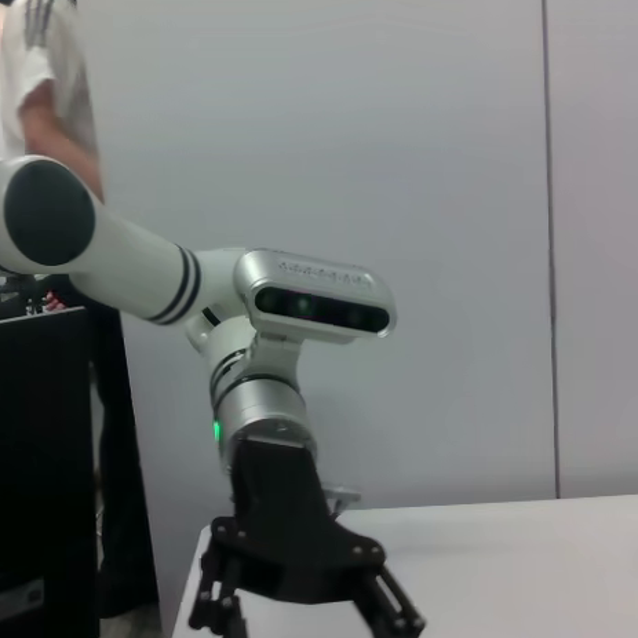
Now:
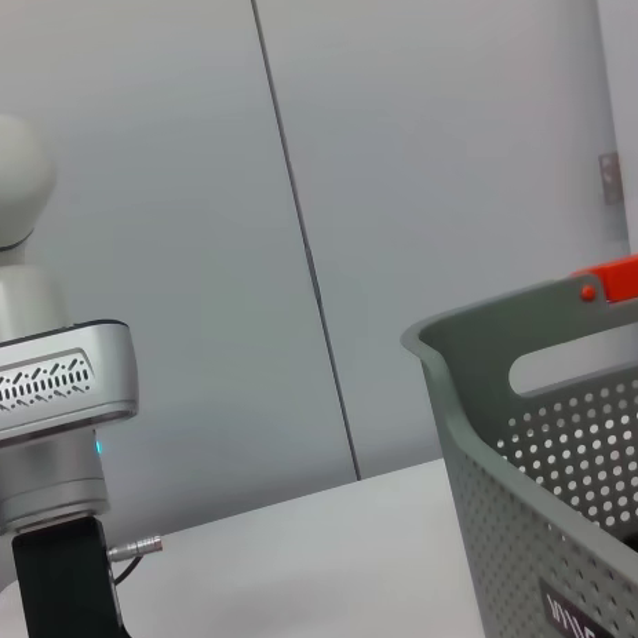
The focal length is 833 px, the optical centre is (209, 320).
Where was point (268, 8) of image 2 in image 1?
[557, 34]
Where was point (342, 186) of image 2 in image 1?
[599, 214]
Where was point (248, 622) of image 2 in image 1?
[444, 604]
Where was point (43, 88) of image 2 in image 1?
[327, 86]
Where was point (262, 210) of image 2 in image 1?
[513, 225]
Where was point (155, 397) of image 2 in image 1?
[373, 383]
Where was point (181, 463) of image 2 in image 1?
[386, 449]
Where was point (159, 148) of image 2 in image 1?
[423, 153]
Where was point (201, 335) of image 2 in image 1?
[429, 334]
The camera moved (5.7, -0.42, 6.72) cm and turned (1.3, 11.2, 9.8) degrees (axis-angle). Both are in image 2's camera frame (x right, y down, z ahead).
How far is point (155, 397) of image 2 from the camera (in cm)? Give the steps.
In image 1: (373, 383)
Lens distortion: small
Without the rotation = (373, 383) rotated by (-1.3, -11.2, -9.8) degrees = (219, 386)
Disparity in x = 219 - 155 = 64 px
Pixels from centre = 219 - 209 = 10 px
Depth = (focal length × move right - pixels from centre × move ahead) / disparity = (833 × 5.7 - 10 × 6.72) / 64 = (4748.1 - 67.2) / 64 = 4680.9 / 64 = 73.1 cm
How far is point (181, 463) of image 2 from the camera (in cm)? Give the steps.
In image 1: (386, 449)
Lens distortion: small
Without the rotation = (386, 449) rotated by (-1.3, -11.2, -9.8) degrees = (242, 447)
Disparity in x = 242 - 181 = 61 px
Pixels from centre = 242 - 209 = 33 px
Depth = (focal length × move right - pixels from centre × move ahead) / disparity = (833 × 5.7 - 33 × 6.72) / 61 = (4748.1 - 221.76) / 61 = 4526.34 / 61 = 74.2 cm
